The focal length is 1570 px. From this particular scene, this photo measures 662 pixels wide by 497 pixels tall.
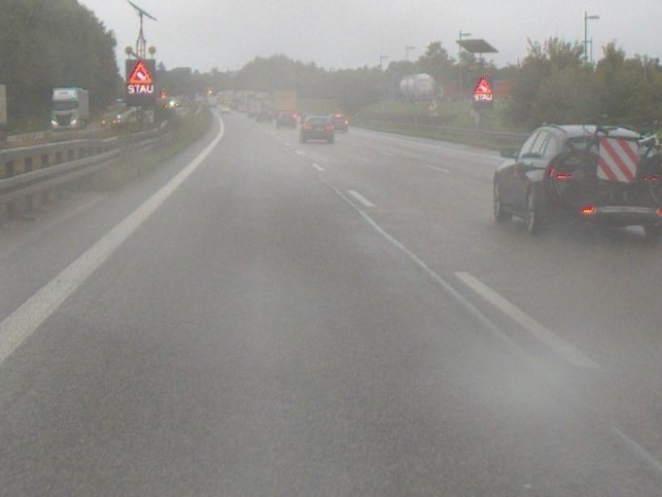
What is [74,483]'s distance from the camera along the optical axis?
6768 mm

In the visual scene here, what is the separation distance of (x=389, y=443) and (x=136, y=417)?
1.32 metres

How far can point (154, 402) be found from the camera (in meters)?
8.58

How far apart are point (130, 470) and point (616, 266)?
34.4 ft

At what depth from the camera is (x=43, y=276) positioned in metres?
15.0

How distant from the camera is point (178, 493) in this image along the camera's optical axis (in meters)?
6.56

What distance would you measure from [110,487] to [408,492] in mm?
1253

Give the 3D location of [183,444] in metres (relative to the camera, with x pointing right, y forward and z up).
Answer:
(-0.70, 7.51, -0.88)

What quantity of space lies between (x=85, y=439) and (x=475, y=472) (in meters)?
1.87

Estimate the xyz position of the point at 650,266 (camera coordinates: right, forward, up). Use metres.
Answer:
(3.35, 16.61, -0.18)

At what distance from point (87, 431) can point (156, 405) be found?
0.73 m

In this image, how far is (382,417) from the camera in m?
8.21

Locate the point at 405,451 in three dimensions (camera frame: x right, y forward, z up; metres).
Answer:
(0.35, 7.49, -0.90)

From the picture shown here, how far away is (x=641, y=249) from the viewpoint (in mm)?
16359

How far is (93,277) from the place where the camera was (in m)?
15.0

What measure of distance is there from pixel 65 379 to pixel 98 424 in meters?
1.54

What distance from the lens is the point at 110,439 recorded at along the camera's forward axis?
24.7 feet

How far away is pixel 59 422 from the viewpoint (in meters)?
8.00
